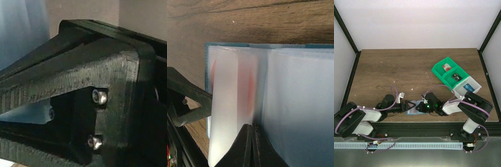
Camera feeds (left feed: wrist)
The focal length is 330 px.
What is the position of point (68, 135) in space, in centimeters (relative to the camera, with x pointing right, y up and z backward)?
(-0.8, -2.5, -16.1)

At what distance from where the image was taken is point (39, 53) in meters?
0.149

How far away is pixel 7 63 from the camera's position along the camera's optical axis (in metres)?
0.161

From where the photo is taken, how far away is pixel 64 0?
0.272 metres

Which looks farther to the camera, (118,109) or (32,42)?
(32,42)

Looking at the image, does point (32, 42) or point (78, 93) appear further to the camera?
point (32, 42)

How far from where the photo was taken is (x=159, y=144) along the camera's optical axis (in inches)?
5.60

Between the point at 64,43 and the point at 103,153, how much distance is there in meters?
0.052

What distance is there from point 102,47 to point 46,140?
1.92 inches

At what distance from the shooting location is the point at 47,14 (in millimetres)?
241

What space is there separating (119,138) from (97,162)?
0.56 inches

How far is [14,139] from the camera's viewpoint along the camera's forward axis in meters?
0.137

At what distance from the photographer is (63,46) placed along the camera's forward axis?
15.2cm

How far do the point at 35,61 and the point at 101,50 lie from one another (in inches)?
1.14

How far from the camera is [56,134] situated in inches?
6.40

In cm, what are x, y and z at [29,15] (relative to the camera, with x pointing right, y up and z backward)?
(-2.9, 3.7, -17.3)

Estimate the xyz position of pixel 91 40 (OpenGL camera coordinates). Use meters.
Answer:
(0.004, 0.021, -0.158)

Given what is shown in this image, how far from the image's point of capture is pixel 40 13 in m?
0.179

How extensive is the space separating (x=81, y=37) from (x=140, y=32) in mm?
33
